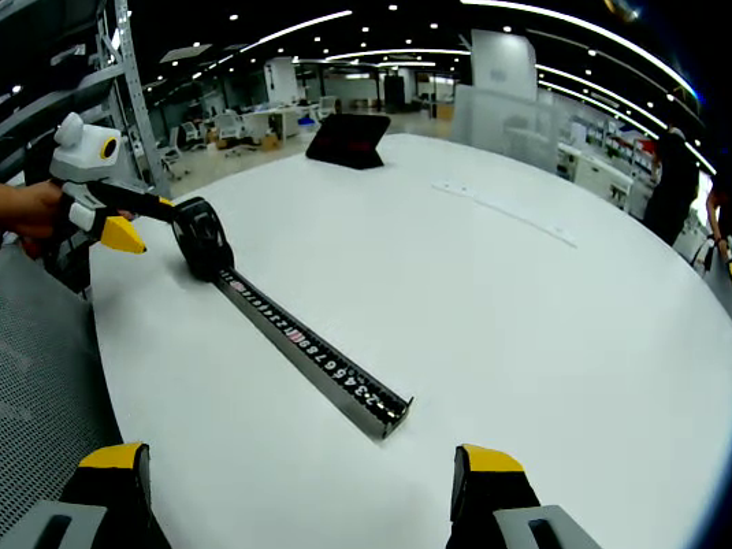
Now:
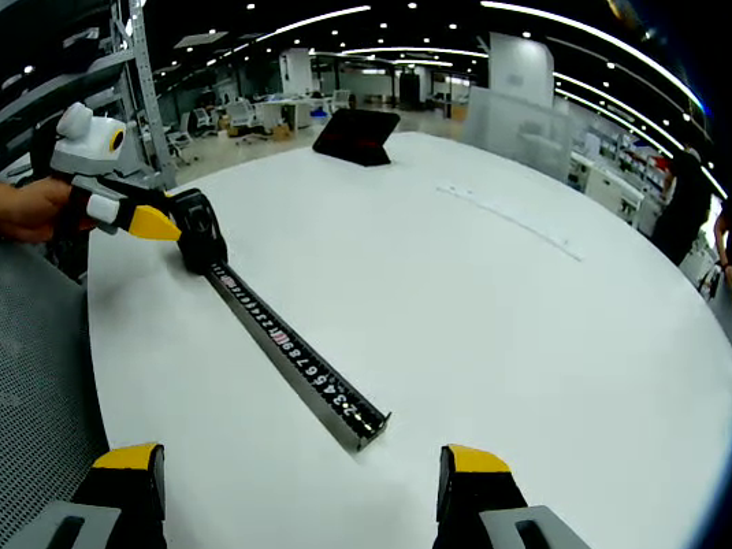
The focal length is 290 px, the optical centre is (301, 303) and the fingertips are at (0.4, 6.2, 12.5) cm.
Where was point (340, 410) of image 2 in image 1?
[362, 400]
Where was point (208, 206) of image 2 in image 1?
[213, 213]
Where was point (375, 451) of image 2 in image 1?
[398, 437]
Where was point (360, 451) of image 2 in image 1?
[385, 437]
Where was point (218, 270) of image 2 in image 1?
[226, 276]
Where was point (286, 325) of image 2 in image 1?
[301, 324]
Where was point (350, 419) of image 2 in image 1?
[374, 408]
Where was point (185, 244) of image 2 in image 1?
[190, 252]
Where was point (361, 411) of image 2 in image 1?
[383, 400]
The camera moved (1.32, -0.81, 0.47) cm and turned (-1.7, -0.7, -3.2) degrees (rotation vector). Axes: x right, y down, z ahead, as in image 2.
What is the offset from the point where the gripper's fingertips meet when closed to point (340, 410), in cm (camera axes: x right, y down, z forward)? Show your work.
In image 1: (362, 400)
Lens distortion: small
Corrected for the turn = (362, 400) rotated by (1.7, 0.7, 3.2) degrees = (360, 394)
Disparity in x = 360 − 340 = 20 px
Pixels from centre = 360 − 301 = 59 px
Depth = (focal length × move right − pixels from centre × move ahead) / disparity = (290 × 1.32 − 59 × 0.47) / 20 = (382.8 − 27.73) / 20 = 355.07 / 20 = 17.8 cm
Right of the camera ≈ 2.5 cm
Down from the camera ≈ 6.9 cm
Offset = (right, down, depth) − fingertips = (2.5, 6.9, 17.8) − (0.4, 6.2, 12.5) = (2.1, 0.7, 5.3) cm
If I closed now, would that point be between the fingertips? no
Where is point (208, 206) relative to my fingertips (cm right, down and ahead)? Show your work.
In image 1: (213, 213)
Lens distortion: too large to triangulate
Depth by eye ≈ 29.6 cm
Right of the camera ≈ -10.3 cm
Down from the camera ≈ -10.8 cm
Offset = (right, down, depth) − fingertips = (-10.3, -10.8, 29.6) − (0.4, 6.2, 12.5) = (-10.7, -17.0, 17.1) cm
If I closed now, would that point be between the fingertips? no
